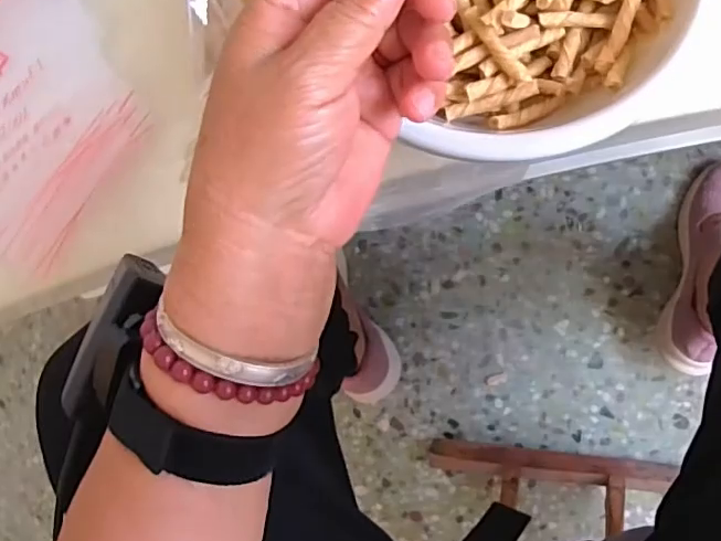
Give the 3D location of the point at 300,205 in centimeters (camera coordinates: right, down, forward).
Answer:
(-2.0, -2.0, 21.7)

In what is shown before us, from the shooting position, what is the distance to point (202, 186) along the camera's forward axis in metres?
0.21

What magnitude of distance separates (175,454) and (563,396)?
2.044 feet

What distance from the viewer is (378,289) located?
0.81m

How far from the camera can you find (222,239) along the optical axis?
0.21m

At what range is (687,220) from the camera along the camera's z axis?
0.71 m

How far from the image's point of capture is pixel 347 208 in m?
0.24

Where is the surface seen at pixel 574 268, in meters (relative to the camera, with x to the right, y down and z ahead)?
(0.246, -0.002, 0.758)

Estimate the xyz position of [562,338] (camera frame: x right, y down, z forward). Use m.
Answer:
(0.235, 0.079, 0.767)

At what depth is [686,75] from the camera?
1.064ft

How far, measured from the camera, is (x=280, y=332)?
0.762 feet

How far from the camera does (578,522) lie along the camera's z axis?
772 mm

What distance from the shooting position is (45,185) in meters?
0.40

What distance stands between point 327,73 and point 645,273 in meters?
0.64
